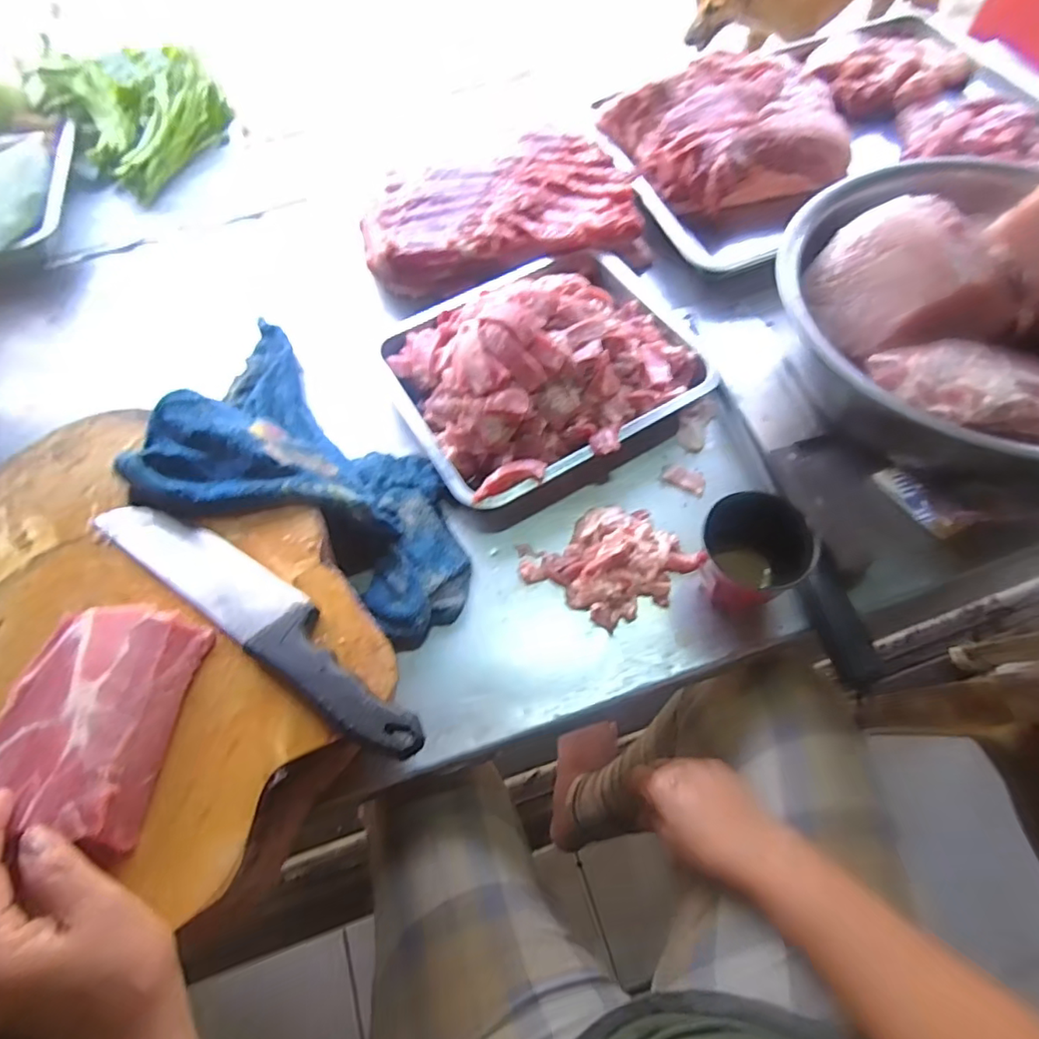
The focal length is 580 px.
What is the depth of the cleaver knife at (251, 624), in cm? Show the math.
Edge pixels: (125, 507), (420, 750)
Real size across the line of sight: about 27.1 cm
Size in the image = sqrt((420 - 125)^2 + (750 - 507)^2) = 382 px
Distance from the camera = focal length * real size / size in the image = 580 * 27.1 / 382 = 41.1 cm
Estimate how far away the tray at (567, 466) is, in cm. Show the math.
Edge pixels: (418, 445), (672, 311)
Real size across the line of sight: about 29.3 cm
Size in the image = sqrt((672 - 418)^2 + (445 - 311)^2) = 287 px
Distance from the camera = focal length * real size / size in the image = 580 * 29.3 / 287 = 59.2 cm
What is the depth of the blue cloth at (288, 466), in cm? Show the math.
Edge pixels: (177, 390), (438, 627)
Real size across the line of sight: about 32.2 cm
Size in the image = sqrt((438 - 177)^2 + (627 - 390)^2) = 353 px
Distance from the camera = focal length * real size / size in the image = 580 * 32.2 / 353 = 52.9 cm
